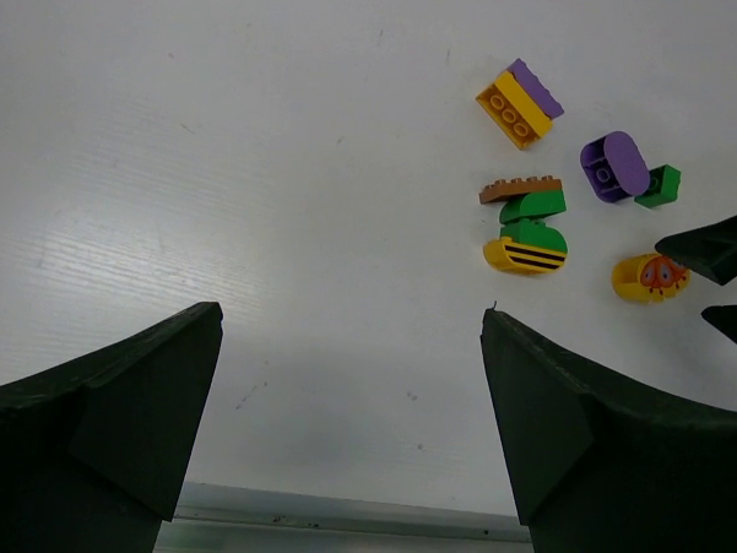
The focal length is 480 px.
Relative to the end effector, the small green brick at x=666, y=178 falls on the right.
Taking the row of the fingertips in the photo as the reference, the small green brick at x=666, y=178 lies above it.
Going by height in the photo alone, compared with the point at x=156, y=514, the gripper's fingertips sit higher.
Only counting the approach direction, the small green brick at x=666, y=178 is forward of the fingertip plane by 267 millimetres.
